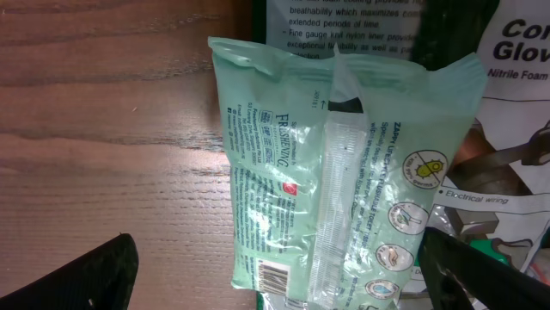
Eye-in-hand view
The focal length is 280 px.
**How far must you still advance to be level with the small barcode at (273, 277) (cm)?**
Approx. 2.2 cm.

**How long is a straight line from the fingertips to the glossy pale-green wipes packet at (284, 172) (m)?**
About 0.029 m.

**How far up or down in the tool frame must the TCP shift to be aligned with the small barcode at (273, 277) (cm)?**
Down: 3.5 cm.

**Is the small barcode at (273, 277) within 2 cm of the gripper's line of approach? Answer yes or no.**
no

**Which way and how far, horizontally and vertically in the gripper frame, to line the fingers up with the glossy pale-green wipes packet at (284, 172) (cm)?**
Right: 0.4 cm, up: 2.4 cm.

